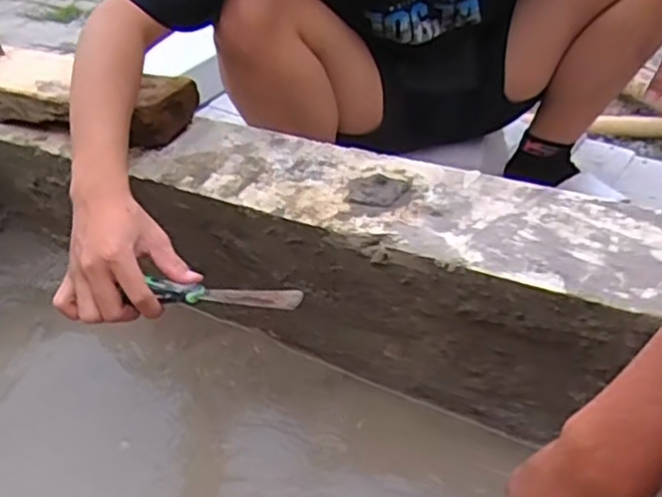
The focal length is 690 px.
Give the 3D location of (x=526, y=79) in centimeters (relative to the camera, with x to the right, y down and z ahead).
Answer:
(29.3, -25.4, 104.5)

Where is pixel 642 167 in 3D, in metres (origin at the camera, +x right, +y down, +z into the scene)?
(0.553, -0.146, 1.256)

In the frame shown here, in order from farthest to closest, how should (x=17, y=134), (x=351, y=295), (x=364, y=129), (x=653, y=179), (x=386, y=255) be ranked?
(x=653, y=179) > (x=364, y=129) > (x=17, y=134) > (x=351, y=295) > (x=386, y=255)

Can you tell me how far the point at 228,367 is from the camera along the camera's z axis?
0.80 m

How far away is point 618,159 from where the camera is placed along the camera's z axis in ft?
4.15

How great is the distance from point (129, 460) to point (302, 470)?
181 mm

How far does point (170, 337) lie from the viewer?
2.775 ft

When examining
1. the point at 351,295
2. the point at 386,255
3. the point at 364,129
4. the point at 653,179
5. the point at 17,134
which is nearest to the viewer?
the point at 386,255

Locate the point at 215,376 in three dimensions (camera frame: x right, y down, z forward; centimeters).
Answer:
(-13.5, 14.8, 79.7)

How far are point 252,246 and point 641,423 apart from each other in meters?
0.47

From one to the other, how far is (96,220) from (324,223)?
214mm

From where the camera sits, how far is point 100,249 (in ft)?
1.95

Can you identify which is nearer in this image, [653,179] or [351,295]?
[351,295]

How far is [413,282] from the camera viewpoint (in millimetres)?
642

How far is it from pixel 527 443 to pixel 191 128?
0.52 meters

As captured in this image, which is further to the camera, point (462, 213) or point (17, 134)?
point (17, 134)

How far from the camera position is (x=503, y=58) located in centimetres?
102.7

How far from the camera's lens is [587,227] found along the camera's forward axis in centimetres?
62.8

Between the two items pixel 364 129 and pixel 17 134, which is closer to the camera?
pixel 17 134

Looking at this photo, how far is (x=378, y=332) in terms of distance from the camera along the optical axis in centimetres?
71.7

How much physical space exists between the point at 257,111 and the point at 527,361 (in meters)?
0.48

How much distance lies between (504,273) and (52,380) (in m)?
0.52

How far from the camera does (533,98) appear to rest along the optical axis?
1068 mm
